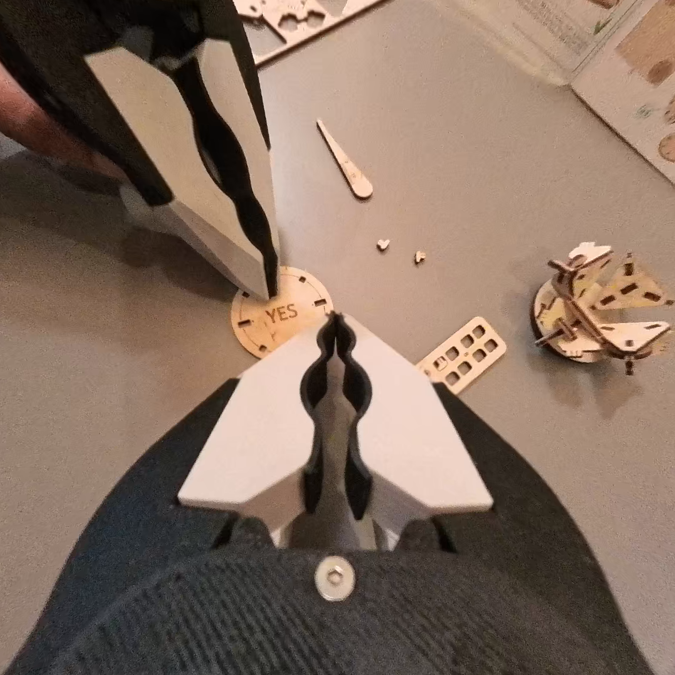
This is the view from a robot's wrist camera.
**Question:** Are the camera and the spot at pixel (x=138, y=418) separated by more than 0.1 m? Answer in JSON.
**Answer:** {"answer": true}

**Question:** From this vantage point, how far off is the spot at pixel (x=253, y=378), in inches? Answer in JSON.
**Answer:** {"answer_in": 3.7}

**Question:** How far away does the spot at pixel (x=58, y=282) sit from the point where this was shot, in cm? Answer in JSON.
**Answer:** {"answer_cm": 16.8}

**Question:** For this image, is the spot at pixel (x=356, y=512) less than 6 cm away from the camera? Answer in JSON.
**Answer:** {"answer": false}

